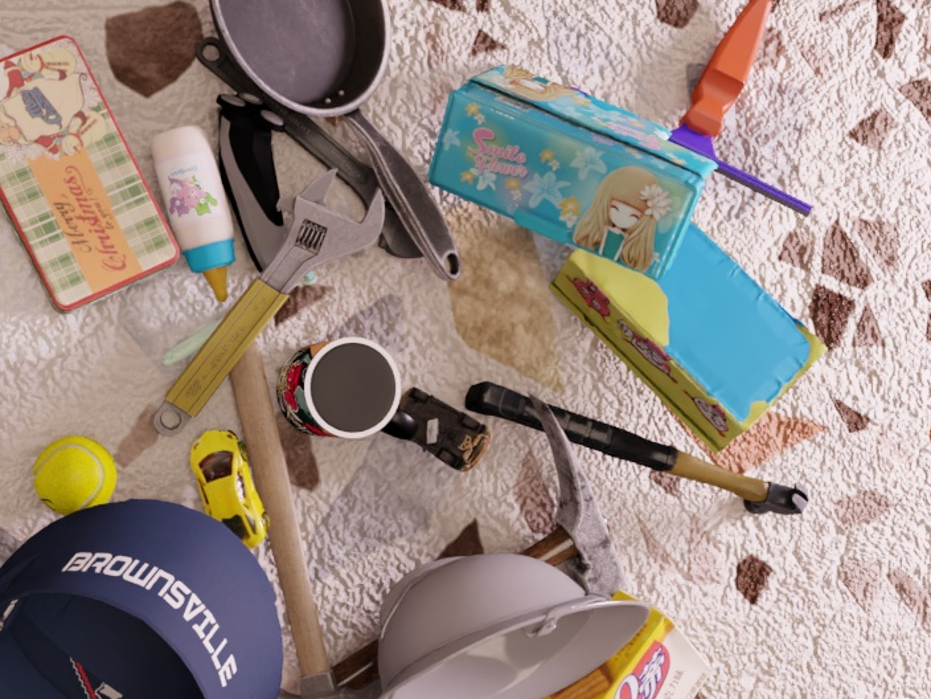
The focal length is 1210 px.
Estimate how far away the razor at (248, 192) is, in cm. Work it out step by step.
Edges: (245, 100), (258, 270)
True size across the line of sight ≈ 14.4 cm
Size in the image = √((258 - 245)² + (270 - 100)²) = 170 px
Depth = focal length × true size / size in the image = 1210 × 14.4 / 170 = 102.5 cm
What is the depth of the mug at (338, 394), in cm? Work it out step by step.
Edges: (275, 390), (402, 390)
True size across the line of sight ≈ 10.7 cm
Size in the image = 402 - 275 = 127 px
Depth = focal length × true size / size in the image = 1210 × 10.7 / 127 = 101.9 cm
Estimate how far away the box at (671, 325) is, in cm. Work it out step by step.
Edges: (573, 249), (750, 427)
True size across the line of sight ≈ 22.6 cm
Size in the image = √((750 - 573)² + (427 - 249)²) = 251 px
Depth = focal length × true size / size in the image = 1210 × 22.6 / 251 = 108.9 cm
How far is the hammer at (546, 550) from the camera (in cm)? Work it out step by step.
Edges: (552, 407), (357, 691)
True size across the line of sight ≈ 29.9 cm
Size in the image = √((552 - 357)² + (691 - 407)²) = 345 px
Depth = focal length × true size / size in the image = 1210 × 29.9 / 345 = 104.9 cm
